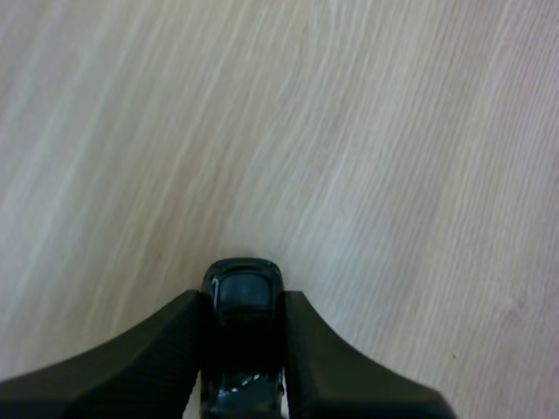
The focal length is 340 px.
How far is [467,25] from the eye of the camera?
0.149 m

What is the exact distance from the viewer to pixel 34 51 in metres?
0.108

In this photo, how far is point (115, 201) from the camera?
0.377ft

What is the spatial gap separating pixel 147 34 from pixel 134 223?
0.216ft

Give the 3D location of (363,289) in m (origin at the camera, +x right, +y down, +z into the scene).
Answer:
(0.034, 0.031, 0.139)

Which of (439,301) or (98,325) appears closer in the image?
(98,325)

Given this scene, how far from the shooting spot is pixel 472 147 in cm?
15.1

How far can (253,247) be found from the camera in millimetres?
127

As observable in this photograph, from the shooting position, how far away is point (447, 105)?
0.484 ft

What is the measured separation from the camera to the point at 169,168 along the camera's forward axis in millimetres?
119

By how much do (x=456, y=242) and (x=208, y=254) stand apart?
108mm

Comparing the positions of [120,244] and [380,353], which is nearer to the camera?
[120,244]

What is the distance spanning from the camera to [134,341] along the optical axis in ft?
0.247

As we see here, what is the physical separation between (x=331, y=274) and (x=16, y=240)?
0.110 m

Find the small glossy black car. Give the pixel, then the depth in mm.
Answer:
(242, 291), 105 mm

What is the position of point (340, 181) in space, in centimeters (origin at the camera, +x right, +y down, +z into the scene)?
(2.3, -1.3, 13.6)

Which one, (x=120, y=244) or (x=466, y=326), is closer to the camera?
(x=120, y=244)
